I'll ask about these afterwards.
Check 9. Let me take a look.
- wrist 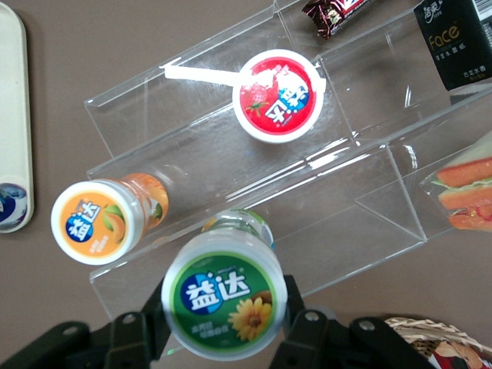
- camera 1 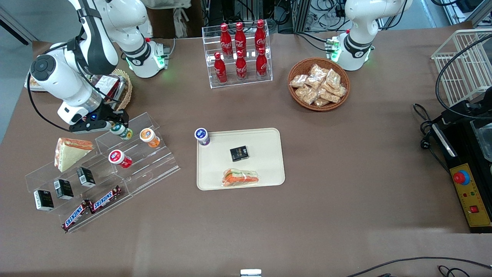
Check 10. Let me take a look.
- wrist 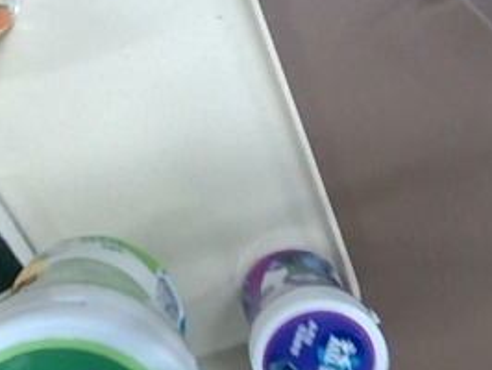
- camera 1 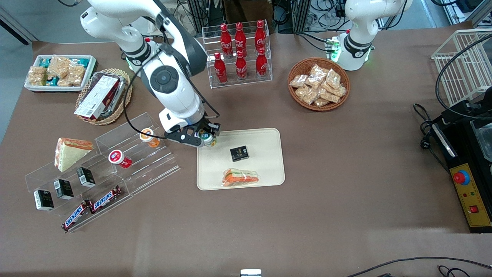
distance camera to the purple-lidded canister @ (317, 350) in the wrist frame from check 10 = 29.6 cm
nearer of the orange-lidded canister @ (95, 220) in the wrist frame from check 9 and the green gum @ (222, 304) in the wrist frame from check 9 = The green gum
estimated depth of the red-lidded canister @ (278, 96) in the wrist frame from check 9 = 17.7 cm
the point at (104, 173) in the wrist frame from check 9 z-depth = 35.6 cm
